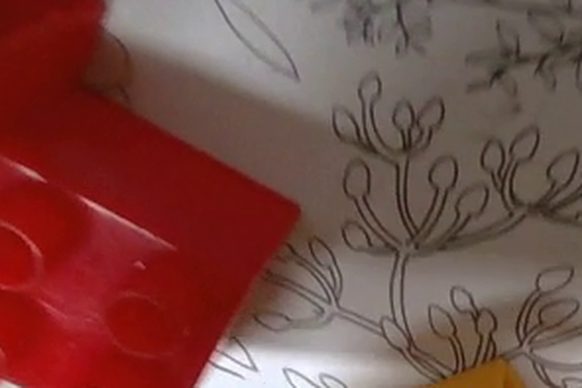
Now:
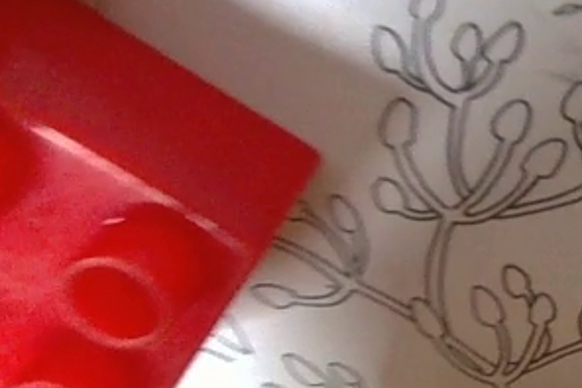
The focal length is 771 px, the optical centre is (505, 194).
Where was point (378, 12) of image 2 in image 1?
[334, 98]
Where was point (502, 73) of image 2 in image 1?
[432, 137]
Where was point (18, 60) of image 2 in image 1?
[68, 150]
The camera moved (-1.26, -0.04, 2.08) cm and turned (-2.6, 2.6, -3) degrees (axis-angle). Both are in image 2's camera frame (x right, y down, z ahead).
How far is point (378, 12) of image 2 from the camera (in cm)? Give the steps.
Match in image 1: (334, 98)
Lens distortion: small
Corrected for the turn = (334, 98) rotated by (2.6, -2.6, 3) degrees = (302, 51)
Disparity in x = 302 − 378 = -76 px
Pixels from centre = 302 − 505 = -203 px
Depth = (focal length × move right − pixels from centre × move ahead) / disparity = (771 × (-1.26) − (-203) × 2.08) / (-76) = (-971.46 − (-422.24)) / (-76) = -549.22 / (-76) = 7.2 cm
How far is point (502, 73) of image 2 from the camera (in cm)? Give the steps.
Match in image 1: (432, 137)
Lens distortion: small
Corrected for the turn = (432, 137) rotated by (2.6, -2.6, 3) degrees = (400, 97)
Disparity in x = 400 − 502 = -102 px
Pixels from centre = 400 − 505 = -105 px
Depth = (focal length × move right − pixels from centre × move ahead) / disparity = (771 × (-1.26) − (-105) × 2.08) / (-102) = (-971.46 − (-218.4)) / (-102) = -753.06 / (-102) = 7.4 cm
